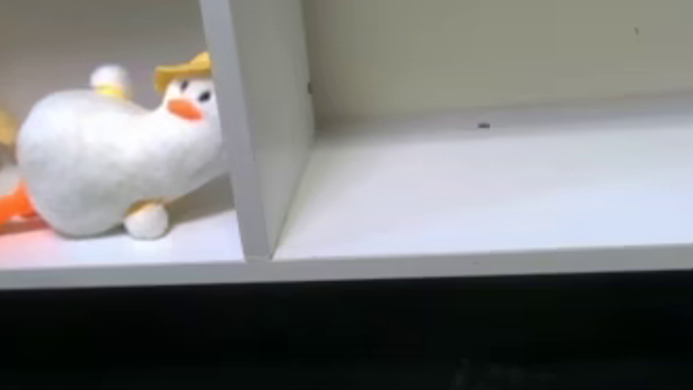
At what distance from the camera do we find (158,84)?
0.367m

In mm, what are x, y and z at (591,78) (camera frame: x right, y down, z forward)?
(160, -76, 473)

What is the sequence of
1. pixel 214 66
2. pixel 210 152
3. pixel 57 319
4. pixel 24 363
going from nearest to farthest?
pixel 214 66, pixel 210 152, pixel 24 363, pixel 57 319

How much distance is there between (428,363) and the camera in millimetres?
379

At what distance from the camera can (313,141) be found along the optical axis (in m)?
0.468

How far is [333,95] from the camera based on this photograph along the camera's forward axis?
0.489 m

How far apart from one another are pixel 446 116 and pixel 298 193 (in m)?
0.141

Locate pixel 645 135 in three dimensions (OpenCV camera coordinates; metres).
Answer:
(0.173, -0.034, 0.420)

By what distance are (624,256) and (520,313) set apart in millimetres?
114

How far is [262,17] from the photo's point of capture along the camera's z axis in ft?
1.127

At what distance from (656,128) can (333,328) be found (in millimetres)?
224

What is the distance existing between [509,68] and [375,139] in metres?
0.102

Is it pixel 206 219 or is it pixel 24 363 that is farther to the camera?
pixel 24 363

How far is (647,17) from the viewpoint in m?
0.456

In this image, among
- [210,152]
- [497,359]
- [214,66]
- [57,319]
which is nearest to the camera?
[214,66]

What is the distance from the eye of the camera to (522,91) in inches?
18.89

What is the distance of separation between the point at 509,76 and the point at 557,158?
9.6 centimetres

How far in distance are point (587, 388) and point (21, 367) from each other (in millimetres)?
330

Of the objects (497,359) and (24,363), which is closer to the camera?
(497,359)

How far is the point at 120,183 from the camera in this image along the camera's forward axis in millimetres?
345

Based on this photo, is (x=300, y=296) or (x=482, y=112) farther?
(x=482, y=112)

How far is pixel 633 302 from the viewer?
0.410 metres

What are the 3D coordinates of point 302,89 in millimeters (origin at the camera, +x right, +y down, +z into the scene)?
(-29, -68, 449)
